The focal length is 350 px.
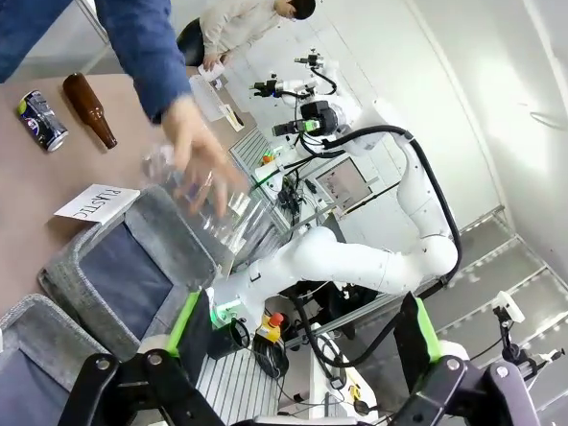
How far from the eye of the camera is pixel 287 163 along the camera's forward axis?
225.1cm

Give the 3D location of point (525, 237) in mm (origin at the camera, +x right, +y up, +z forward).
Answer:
(2533, -245, 3037)

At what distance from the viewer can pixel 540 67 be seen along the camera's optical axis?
1.592 m

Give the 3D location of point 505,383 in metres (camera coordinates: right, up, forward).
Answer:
(0.064, -0.049, 0.078)

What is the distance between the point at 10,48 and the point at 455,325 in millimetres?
3376

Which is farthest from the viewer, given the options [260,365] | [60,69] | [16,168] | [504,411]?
[60,69]

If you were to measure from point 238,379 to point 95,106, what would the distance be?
797mm

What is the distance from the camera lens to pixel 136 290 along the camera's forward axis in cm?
56.0

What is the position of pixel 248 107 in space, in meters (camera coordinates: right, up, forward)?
(-0.314, 0.950, 3.040)

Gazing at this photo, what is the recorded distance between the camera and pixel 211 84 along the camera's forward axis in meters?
2.172

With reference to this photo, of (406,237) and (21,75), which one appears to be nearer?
(21,75)

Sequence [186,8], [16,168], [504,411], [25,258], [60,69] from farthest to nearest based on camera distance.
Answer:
[186,8], [60,69], [16,168], [25,258], [504,411]

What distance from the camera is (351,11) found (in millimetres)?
2668

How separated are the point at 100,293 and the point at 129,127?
48.2 cm

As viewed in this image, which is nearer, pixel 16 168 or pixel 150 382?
pixel 150 382

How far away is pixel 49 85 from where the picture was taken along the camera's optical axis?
0.590 metres

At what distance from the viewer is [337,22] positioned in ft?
8.929

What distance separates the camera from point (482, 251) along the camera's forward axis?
3269 millimetres

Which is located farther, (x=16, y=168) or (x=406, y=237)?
(x=406, y=237)

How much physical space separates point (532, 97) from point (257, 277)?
7.210 ft

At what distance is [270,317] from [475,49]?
243.9 cm

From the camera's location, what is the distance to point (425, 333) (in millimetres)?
108

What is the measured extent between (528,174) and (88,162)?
3.073 metres
